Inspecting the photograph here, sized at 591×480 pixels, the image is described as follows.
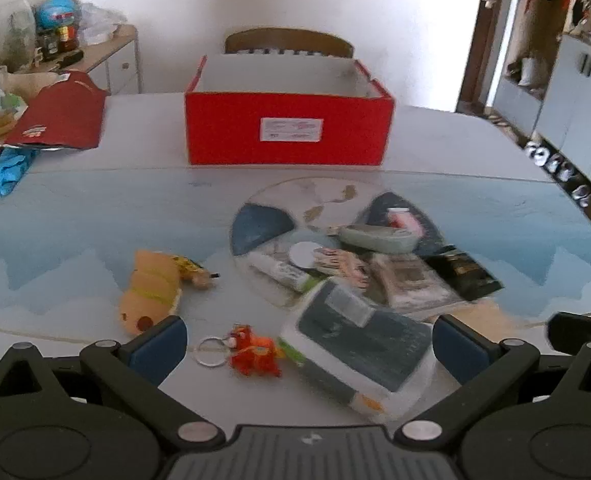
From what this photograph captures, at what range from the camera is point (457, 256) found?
36.2 centimetres

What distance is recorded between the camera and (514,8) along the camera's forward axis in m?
2.248

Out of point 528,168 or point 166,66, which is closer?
point 528,168

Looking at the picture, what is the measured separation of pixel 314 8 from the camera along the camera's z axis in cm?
116.9

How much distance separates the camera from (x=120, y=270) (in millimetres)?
362

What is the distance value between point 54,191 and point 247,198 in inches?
11.04

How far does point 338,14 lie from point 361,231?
1124 mm

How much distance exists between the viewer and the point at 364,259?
368mm

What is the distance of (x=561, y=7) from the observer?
2.000 meters

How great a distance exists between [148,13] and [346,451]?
145.4 centimetres

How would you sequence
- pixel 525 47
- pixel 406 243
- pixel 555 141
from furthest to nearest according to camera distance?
pixel 525 47, pixel 555 141, pixel 406 243

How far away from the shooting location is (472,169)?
572 millimetres

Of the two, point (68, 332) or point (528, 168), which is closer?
point (68, 332)

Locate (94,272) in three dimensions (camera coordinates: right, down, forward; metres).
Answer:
(-0.208, 0.035, 0.356)

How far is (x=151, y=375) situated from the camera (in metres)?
0.104

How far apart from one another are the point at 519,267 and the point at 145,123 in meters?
0.624

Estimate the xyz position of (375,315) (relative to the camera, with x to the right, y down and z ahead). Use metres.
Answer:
(0.056, 0.054, 0.263)

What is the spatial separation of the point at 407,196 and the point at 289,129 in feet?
0.593

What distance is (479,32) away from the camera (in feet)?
8.472

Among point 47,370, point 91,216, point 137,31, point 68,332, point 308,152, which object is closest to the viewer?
point 47,370

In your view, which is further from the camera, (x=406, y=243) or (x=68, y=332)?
(x=406, y=243)

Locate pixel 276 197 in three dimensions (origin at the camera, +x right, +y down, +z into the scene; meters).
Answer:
(-0.024, -0.053, 0.474)

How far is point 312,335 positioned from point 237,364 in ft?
0.209
